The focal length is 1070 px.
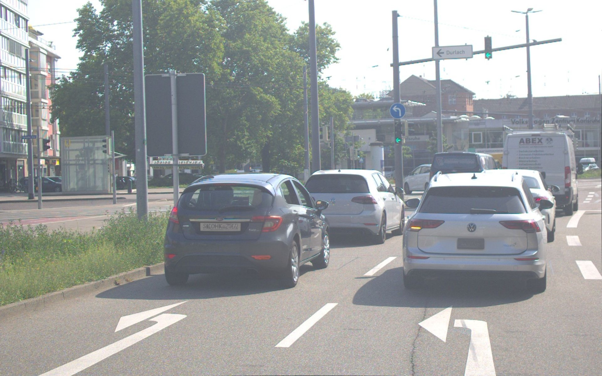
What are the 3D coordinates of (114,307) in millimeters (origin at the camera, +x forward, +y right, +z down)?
(11767, -2018, 1340)

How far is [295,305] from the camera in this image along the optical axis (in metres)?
11.9

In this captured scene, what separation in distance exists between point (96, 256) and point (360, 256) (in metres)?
5.27

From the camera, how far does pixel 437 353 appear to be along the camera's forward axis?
8.94 meters

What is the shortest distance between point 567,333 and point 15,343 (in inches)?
198

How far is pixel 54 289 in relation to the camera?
11993 millimetres

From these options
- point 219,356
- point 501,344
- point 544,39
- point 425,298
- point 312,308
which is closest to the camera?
point 219,356

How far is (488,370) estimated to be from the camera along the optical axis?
26.7 ft

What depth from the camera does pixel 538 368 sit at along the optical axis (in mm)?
8333

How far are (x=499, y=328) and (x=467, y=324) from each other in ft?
1.18

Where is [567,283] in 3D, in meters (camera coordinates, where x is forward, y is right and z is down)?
(14.18, 3.54, 1.30)

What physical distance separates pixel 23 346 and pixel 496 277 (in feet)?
17.9

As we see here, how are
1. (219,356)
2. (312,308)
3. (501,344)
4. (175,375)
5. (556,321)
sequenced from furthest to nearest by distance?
1. (312,308)
2. (556,321)
3. (501,344)
4. (219,356)
5. (175,375)

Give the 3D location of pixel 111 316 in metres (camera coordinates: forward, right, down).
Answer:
(11.05, -1.93, 1.35)

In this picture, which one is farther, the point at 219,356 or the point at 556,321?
the point at 556,321

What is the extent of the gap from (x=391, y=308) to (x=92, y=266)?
12.6ft

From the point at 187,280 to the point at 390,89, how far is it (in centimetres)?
2715

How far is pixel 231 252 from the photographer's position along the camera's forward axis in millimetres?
12890

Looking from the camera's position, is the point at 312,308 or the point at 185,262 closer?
the point at 312,308

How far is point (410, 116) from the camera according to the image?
4015cm

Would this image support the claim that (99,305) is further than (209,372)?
Yes

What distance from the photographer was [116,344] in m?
9.38

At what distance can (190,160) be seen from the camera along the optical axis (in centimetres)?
2116
